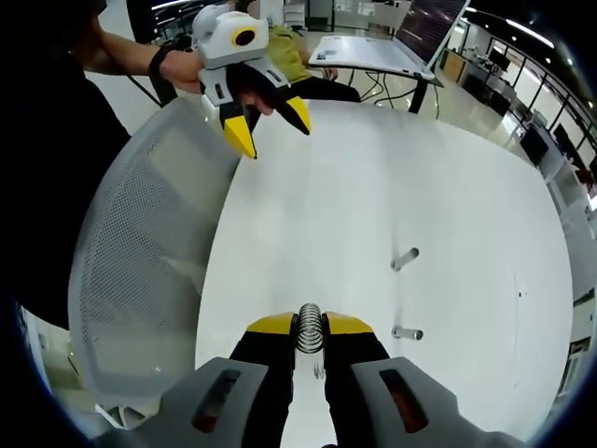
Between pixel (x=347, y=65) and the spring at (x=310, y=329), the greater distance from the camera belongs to pixel (x=347, y=65).
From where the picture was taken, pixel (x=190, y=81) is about 7 inches away.
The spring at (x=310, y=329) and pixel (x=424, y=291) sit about 8 inches from each other.
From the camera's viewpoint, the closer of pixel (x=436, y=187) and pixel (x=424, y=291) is pixel (x=424, y=291).
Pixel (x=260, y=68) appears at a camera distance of 7 inches.
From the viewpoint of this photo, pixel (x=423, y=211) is 11 inches away.
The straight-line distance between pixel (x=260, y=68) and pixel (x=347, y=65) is 9 inches.
